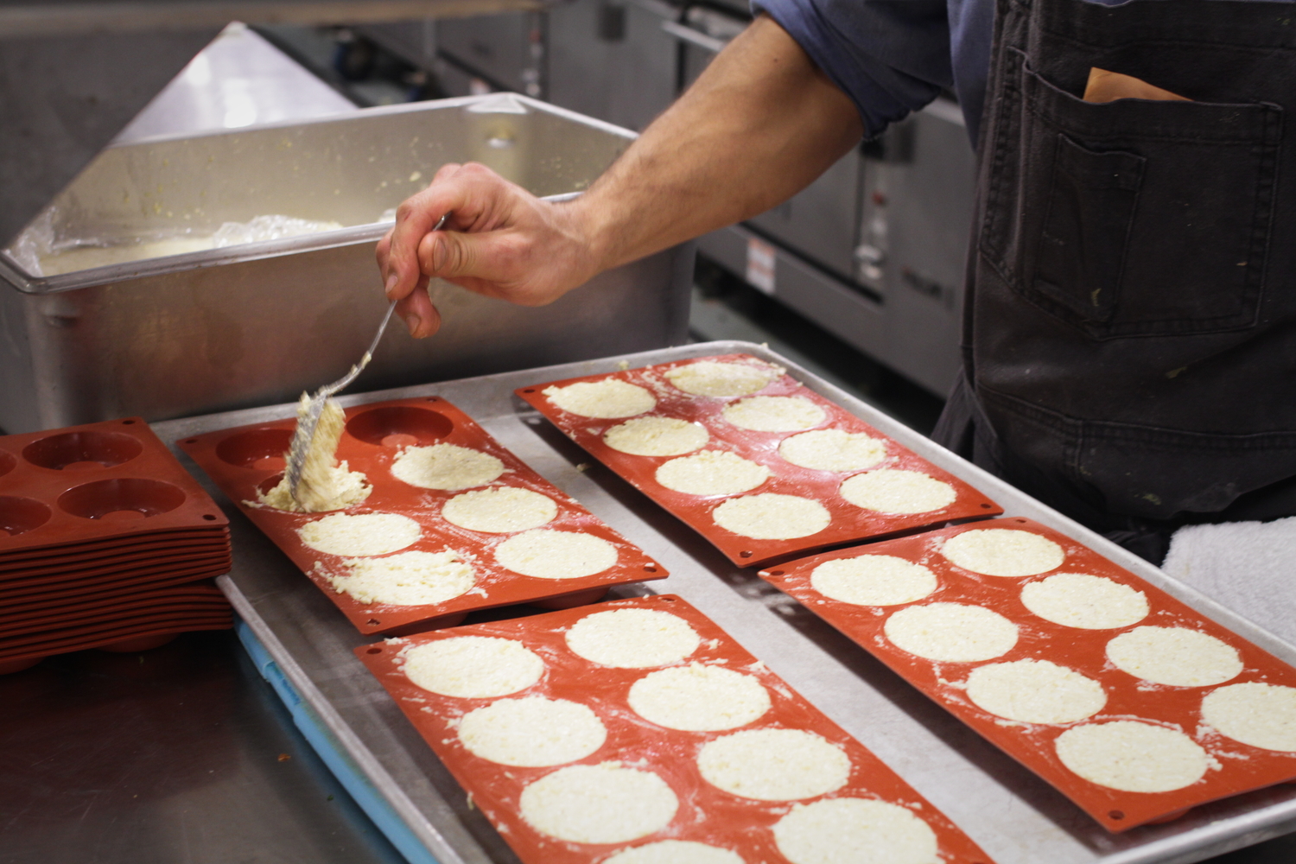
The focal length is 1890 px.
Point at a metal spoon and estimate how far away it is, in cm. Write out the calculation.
Location: (326, 394)
Edge pixels: (284, 474), (447, 212)
Apparent span = √((447 − 284)² + (474 − 212)²) = 309 px
Real span ≈ 16.6 cm
Depth = focal length × real span / apparent span = 1890 × 16.6 / 309 = 101.5 cm
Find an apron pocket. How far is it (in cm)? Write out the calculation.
Location: (1133, 209)
Edge pixels: (987, 181), (1267, 232)
Apparent span = √((1267 − 987)² + (232 − 181)²) = 285 px
Real span ≈ 15.1 cm
Depth = focal length × real span / apparent span = 1890 × 15.1 / 285 = 100.1 cm
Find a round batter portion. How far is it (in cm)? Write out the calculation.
Location: (599, 803)
Edge pixels: (520, 804), (678, 803)
Apparent span = √((678 − 520)² + (804 − 803)²) = 158 px
Real span ≈ 6.8 cm
Depth = focal length × real span / apparent span = 1890 × 6.8 / 158 = 81.3 cm
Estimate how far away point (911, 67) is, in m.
1.189
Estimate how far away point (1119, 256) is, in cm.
101.5
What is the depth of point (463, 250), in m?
1.065
